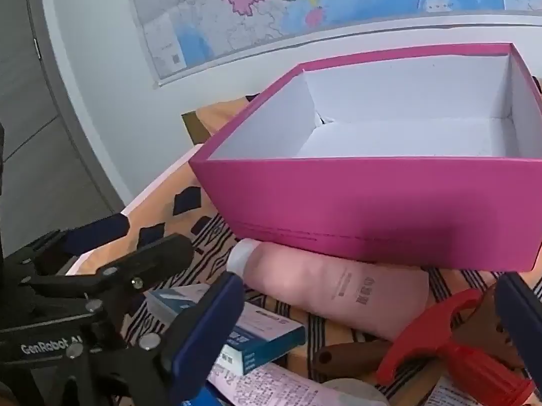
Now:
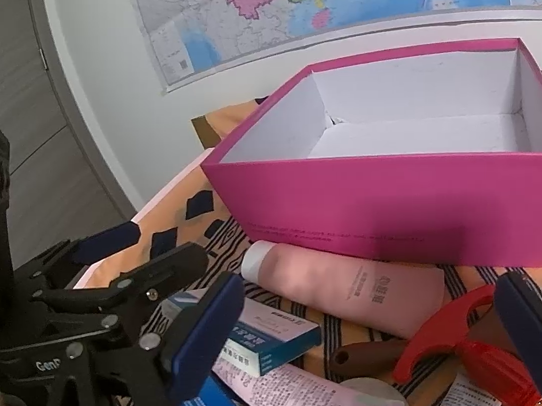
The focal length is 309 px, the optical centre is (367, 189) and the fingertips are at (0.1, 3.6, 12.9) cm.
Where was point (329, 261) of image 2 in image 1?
[314, 261]
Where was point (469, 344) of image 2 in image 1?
[453, 348]
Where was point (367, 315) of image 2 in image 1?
[351, 316]
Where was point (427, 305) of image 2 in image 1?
[411, 307]
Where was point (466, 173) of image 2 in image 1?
[453, 176]
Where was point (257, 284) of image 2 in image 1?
[242, 282]
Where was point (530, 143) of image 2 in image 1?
[518, 148]
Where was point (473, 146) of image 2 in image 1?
[462, 150]
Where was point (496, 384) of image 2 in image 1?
[479, 388]
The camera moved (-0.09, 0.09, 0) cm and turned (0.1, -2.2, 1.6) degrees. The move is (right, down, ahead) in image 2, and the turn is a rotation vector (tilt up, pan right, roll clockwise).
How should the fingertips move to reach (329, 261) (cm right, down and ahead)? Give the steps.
In image 1: (314, 261)
Lens distortion: small
With the camera's turn undone = (314, 261) rotated by (-0.1, 2.2, -1.6) degrees = (328, 262)
Disparity in x = 328 - 329 = -1 px, too small to triangulate
Depth by eye ~ 23.4 cm
Right of the camera ~ -3.0 cm
Down from the camera ~ 5.6 cm
Offset = (right, down, depth) - fingertips = (-3.0, 5.6, 23.4) - (0.1, 3.6, 12.9) = (-3.1, 2.0, 10.5) cm
If I closed now, would that point be between the fingertips? no
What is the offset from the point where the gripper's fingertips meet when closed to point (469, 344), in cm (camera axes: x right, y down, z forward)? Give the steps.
In image 1: (453, 348)
Lens distortion: too large to triangulate
Depth by eye ~ 15.1 cm
Right of the camera ~ 5.7 cm
Down from the camera ~ 8.8 cm
Offset = (right, down, depth) - fingertips = (5.7, 8.8, 15.1) - (0.1, 3.6, 12.9) = (5.6, 5.2, 2.2) cm
If I closed now, would that point be between the fingertips? no
